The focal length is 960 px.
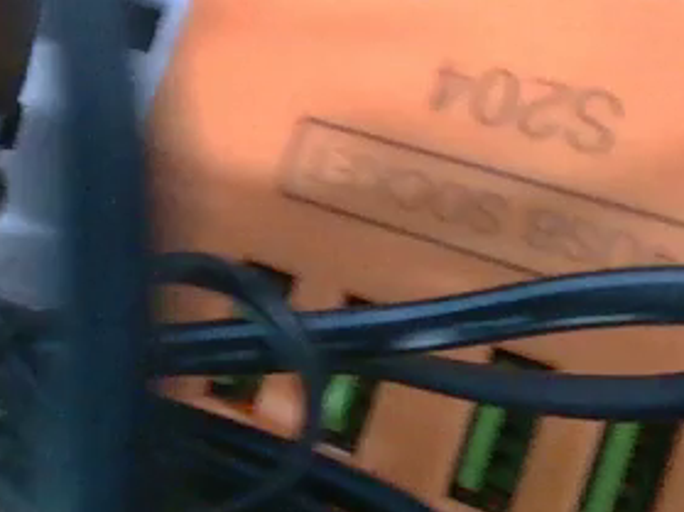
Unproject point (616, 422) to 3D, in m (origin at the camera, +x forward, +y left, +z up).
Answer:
(0.066, -0.018, -0.011)

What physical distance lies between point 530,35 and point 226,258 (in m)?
0.03

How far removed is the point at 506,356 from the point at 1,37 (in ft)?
0.14

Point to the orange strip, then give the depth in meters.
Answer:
(626, 219), 0.073 meters

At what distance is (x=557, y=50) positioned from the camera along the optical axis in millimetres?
75

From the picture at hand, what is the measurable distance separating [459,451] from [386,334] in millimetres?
14

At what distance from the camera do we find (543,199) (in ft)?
0.25

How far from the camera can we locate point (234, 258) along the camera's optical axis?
0.262 feet

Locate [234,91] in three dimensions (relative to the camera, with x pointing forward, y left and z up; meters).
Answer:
(0.082, 0.009, 0.014)

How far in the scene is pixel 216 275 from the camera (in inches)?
2.74

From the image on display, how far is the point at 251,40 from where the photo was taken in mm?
82

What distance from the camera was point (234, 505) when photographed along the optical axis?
0.07 metres

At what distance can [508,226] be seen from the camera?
0.07m

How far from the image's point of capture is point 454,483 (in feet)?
0.24
